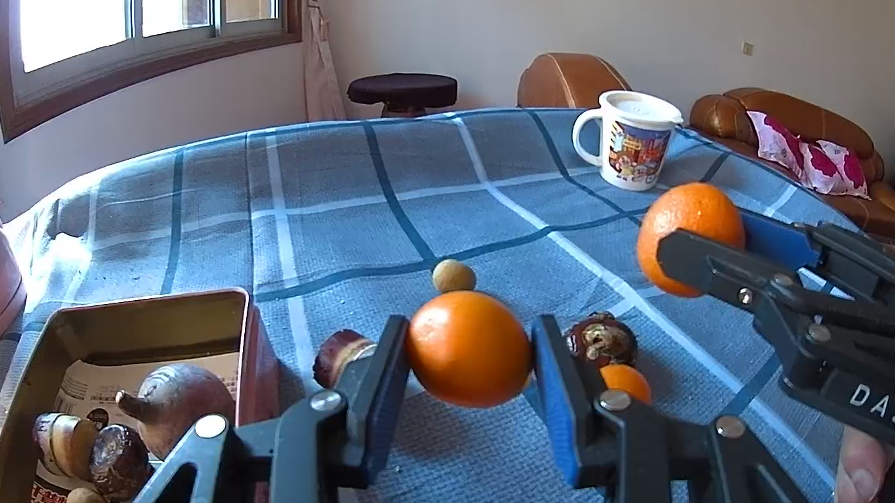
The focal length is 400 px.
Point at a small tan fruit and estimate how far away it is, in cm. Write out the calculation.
Position in the image: (453, 274)
Edges: (432, 277), (474, 273)
Apparent size = sqrt((474 - 432)^2 + (277 - 273)^2) = 42 px
Physical size: about 2.7 cm
Depth = focal length * physical size / apparent size = 400 * 2.7 / 42 = 25.7 cm
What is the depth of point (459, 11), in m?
2.18
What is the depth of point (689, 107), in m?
2.35
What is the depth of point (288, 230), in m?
0.30
